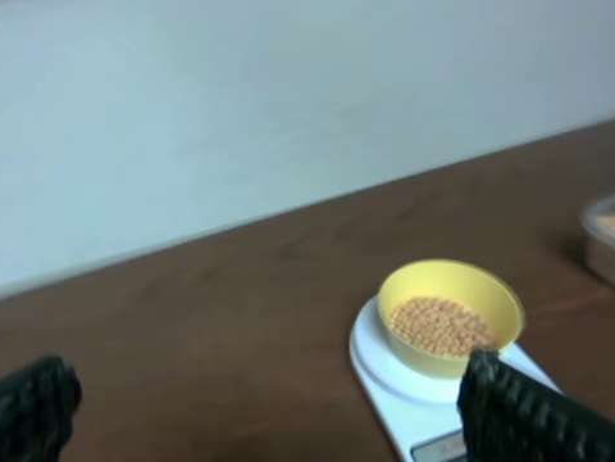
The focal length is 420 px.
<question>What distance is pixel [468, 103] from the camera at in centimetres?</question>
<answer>around 72.0 centimetres</answer>
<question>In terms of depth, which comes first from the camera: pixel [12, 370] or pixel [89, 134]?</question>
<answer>pixel [12, 370]</answer>
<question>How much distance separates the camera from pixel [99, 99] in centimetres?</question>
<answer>around 49.9 centimetres</answer>
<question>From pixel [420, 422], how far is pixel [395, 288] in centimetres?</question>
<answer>around 12.2 centimetres</answer>
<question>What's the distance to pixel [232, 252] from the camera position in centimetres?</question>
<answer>around 59.6 centimetres</answer>
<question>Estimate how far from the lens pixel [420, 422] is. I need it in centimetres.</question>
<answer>around 35.2 centimetres</answer>
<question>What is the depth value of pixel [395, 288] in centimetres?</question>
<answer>around 41.7 centimetres</answer>
